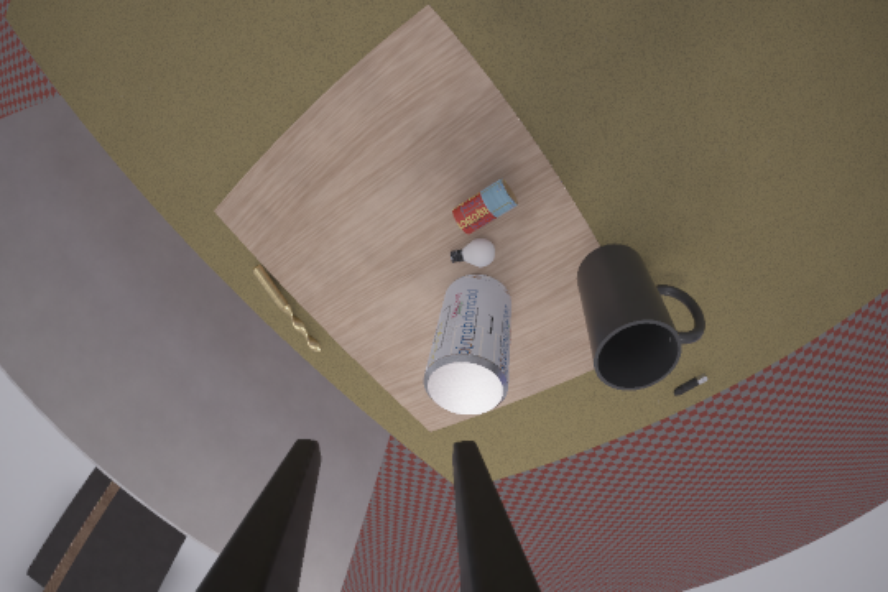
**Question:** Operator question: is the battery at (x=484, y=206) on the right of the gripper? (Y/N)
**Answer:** Y.

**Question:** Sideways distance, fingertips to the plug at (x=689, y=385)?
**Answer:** 328 millimeters right.

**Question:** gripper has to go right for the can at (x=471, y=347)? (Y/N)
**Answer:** Y.

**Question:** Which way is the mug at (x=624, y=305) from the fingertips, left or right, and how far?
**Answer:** 159 millimeters right.

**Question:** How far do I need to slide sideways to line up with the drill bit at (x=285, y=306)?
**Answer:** 137 millimeters left.

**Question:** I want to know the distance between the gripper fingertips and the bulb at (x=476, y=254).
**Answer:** Approx. 260 millimeters.

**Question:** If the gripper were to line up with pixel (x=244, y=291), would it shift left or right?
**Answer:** Left.

